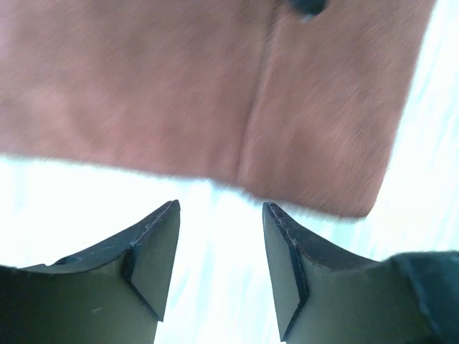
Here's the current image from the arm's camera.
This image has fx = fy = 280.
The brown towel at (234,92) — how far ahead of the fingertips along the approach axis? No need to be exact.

Around 8 cm

